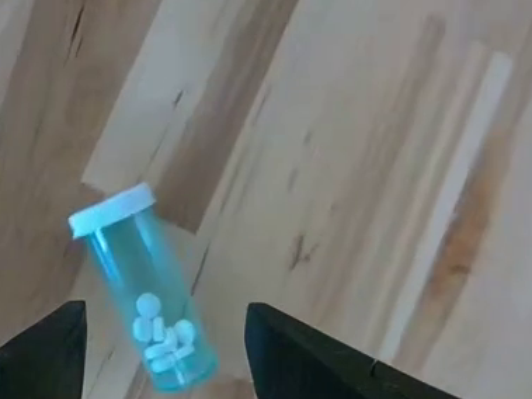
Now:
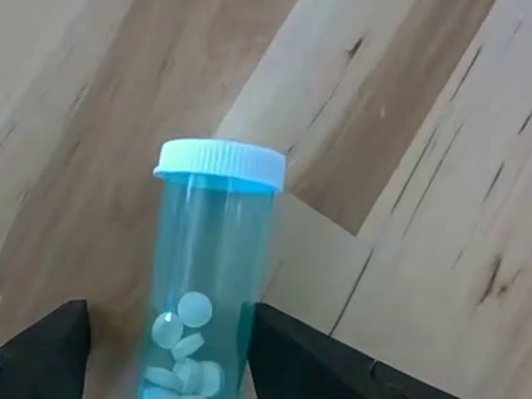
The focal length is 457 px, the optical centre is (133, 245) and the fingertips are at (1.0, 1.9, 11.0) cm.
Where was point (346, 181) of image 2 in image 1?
[183, 196]
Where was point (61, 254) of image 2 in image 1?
out of view
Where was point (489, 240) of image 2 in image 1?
[293, 225]
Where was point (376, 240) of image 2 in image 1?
[211, 236]
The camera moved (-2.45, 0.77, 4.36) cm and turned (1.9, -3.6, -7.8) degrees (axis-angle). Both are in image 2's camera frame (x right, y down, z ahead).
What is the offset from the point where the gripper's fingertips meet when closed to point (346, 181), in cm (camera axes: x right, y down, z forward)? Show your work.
In image 1: (183, 196)
Lens distortion: small
Without the rotation = (183, 196) rotated by (-1.9, 3.6, 7.8) degrees = (217, 220)
Disparity in x = 217 - 346 = -129 px
Pixels from centre = 217 - 133 = 84 px
Depth = (focal length * move right - pixels from centre * move ahead) / disparity = (457 * (-2.45) - 84 * 4.36) / (-129) = (-1119.65 - 366.24) / (-129) = -1485.89 / (-129) = 11.5 cm
Right of the camera = (x - centre x) * depth / focal length = (346 - 133) * 11.5 / 457 = 5.4 cm
Down from the camera = (y - centre y) * depth / focal length = (181 - 245) * 11.5 / 457 = -1.6 cm
From the fingertips = (right, down, depth) - fingertips = (5.4, -1.6, 11.5) - (1.0, 1.9, 11.0) = (4.4, -3.5, 0.5) cm
Between the fingers? no
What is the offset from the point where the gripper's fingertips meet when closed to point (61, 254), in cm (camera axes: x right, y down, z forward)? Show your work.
In image 1: out of view, so can't triangulate
Depth ≈ 11.0 cm
Right of the camera = (x - centre x) * depth / focal length = (61 - 133) * 11.0 / 457 = -1.7 cm
Down from the camera = (y - centre y) * depth / focal length = (254 - 245) * 11.0 / 457 = 0.2 cm
From the fingertips = (right, down, depth) - fingertips = (-1.7, 0.2, 11.0) - (1.0, 1.9, 11.0) = (-2.7, -1.7, 0.0) cm
Between the fingers? maybe
